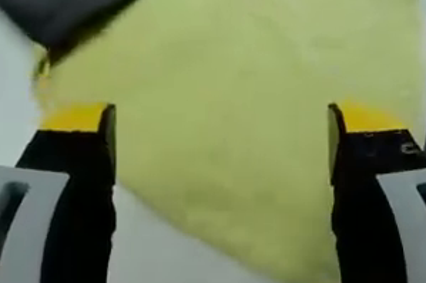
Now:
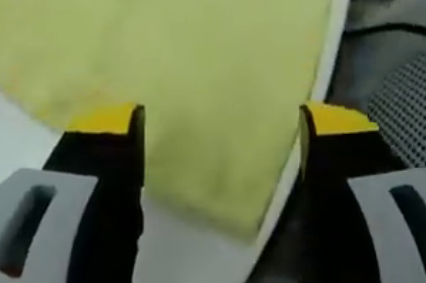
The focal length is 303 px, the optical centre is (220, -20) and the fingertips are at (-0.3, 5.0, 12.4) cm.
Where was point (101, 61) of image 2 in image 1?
[221, 153]
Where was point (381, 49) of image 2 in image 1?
out of view
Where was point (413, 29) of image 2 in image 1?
out of view
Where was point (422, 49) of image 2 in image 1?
out of view
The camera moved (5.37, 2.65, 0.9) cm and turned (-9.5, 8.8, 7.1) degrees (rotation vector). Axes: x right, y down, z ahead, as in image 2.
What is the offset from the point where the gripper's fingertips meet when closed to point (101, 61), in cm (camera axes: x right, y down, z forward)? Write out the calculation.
Same point in image 1: (221, 153)
Lens distortion: too large to triangulate
Depth by eye ≈ 16.0 cm
Right of the camera ≈ -6.8 cm
Down from the camera ≈ 4.7 cm
From the fingertips = (right, down, depth) - fingertips = (-6.8, 4.7, 16.0) - (-0.3, 5.0, 12.4) = (-6.5, -0.3, 3.6) cm
Between the fingers? no
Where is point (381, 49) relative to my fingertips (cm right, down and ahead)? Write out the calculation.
Same point in image 1: out of view, so can't triangulate
Depth by eye ≈ 17.2 cm
Right of the camera ≈ 10.3 cm
Down from the camera ≈ 4.4 cm
From the fingertips = (right, down, depth) - fingertips = (10.3, 4.4, 17.2) - (-0.3, 5.0, 12.4) = (10.6, -0.6, 4.8) cm
Between the fingers? no
